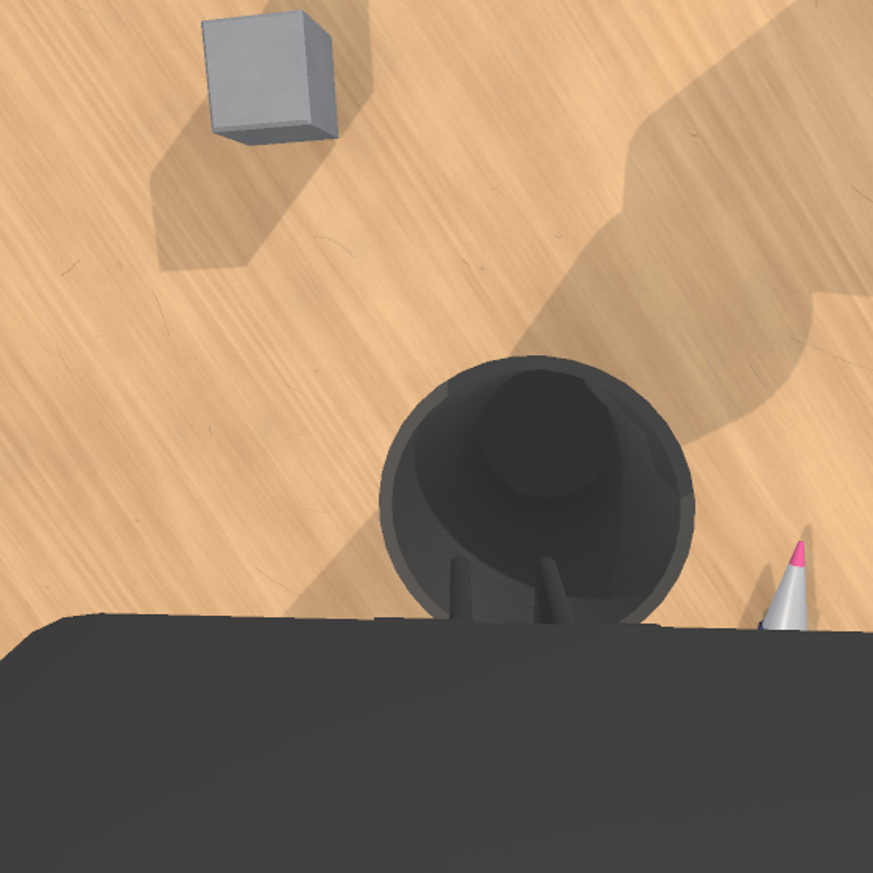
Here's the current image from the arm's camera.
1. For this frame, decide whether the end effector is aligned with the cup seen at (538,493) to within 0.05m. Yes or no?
Yes
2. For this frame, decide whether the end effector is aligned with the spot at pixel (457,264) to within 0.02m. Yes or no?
No
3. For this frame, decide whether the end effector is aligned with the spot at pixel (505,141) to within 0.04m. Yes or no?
No
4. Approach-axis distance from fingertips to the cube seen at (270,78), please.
Still 9.7cm.
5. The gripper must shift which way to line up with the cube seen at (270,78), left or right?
For the cube seen at (270,78), it's left.
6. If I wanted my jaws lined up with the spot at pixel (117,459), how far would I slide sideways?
It's 12.9cm left.
